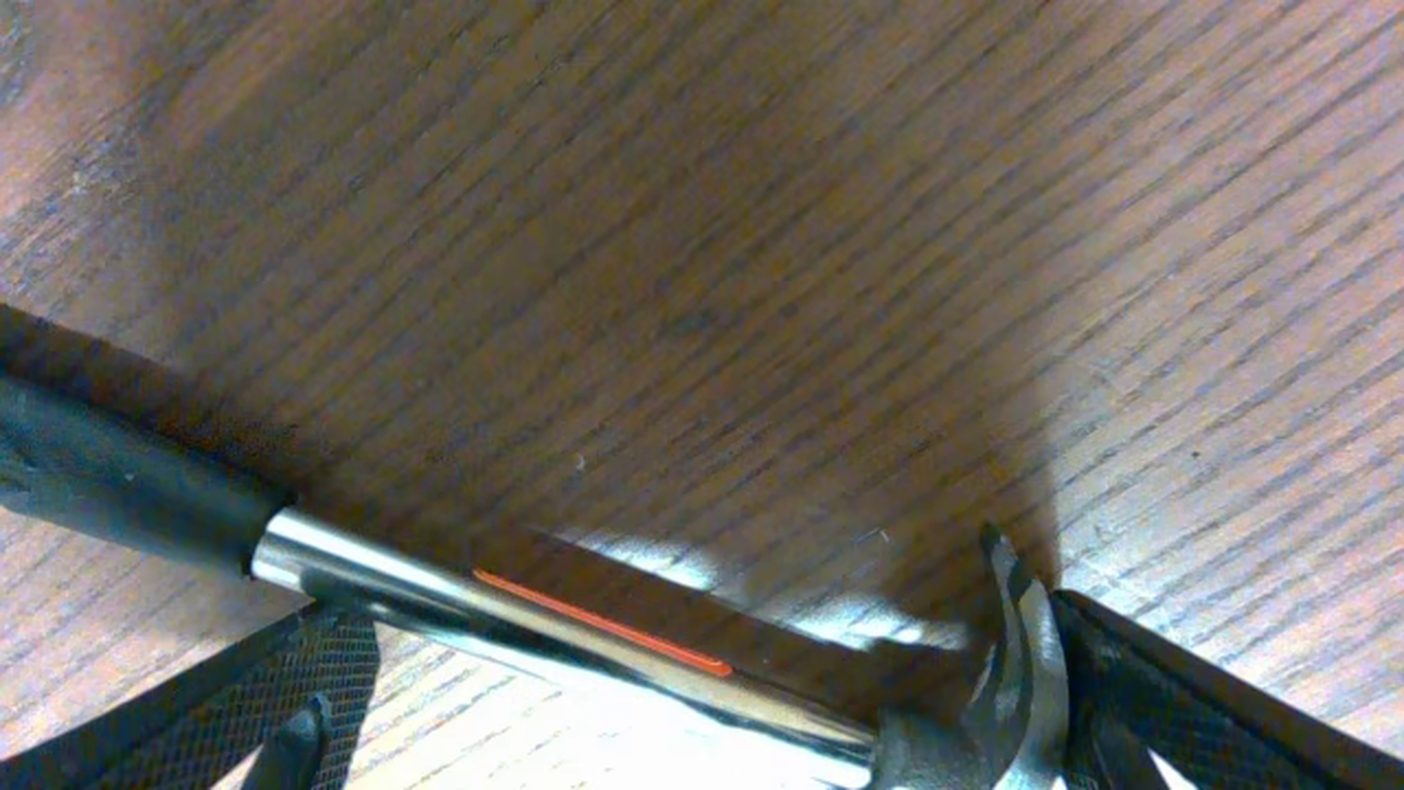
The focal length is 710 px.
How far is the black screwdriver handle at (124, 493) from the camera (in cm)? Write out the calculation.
Physical span ~ 1.4 cm
Endpoints: (108, 539), (148, 430)
Span in the image = sqrt((148 - 108)**2 + (539 - 430)**2) = 116 px
Distance = focal length * physical span / span in the image = 710 * 1.4 / 116 = 8.6 cm
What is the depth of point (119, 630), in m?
0.099
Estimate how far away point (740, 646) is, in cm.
9.8
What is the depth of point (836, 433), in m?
0.089
